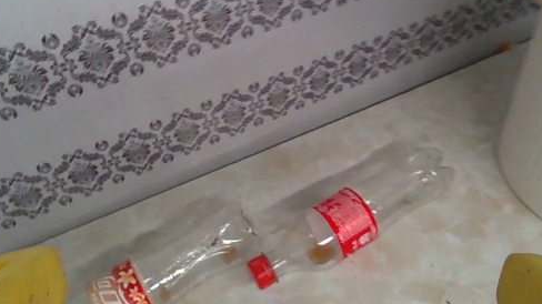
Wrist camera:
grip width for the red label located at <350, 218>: 4.4 cm
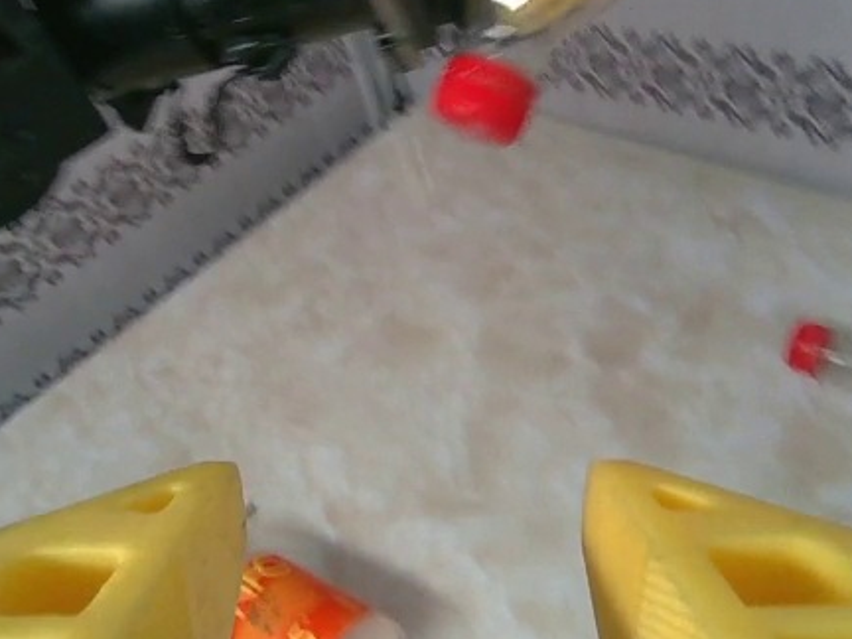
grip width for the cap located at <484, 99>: 2.8 cm
